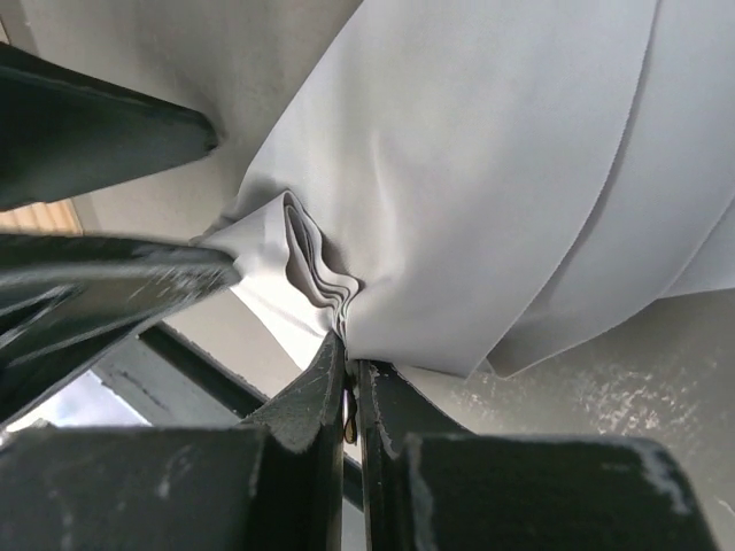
Point <153, 51> vs point <399, 433>: how much deeper into the scene is the first? Tell me briefly. -> 2.7 inches, approximately.
How far back from the lens is point <732, 443>? Tell me briefly. -> Close to 3.7 inches.
Depth-wise, which is further back, point <455, 115> or point <268, 343>? Answer in a sentence. -> Point <268, 343>, it's more distant.
Compared with point <428, 249>, is point <53, 528> farther from the camera? (yes/no) -> No.
